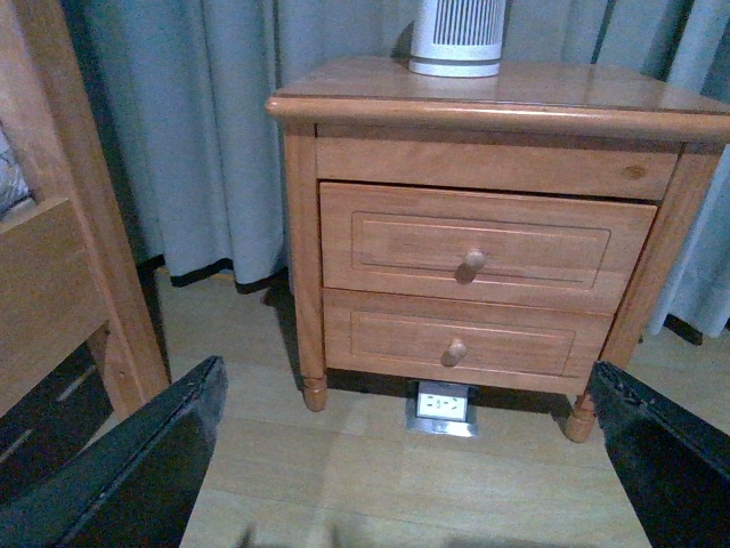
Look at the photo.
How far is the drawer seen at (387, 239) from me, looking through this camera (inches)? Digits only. 20.8
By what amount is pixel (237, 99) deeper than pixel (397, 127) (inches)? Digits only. 12.9
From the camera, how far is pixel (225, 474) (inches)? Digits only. 25.3
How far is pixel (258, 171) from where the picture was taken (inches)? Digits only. 34.1
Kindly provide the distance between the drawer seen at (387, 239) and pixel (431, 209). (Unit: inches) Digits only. 2.5
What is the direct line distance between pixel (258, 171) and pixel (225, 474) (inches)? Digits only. 20.9
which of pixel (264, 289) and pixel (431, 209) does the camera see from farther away pixel (264, 289)
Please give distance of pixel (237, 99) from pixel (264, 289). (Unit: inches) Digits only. 16.4
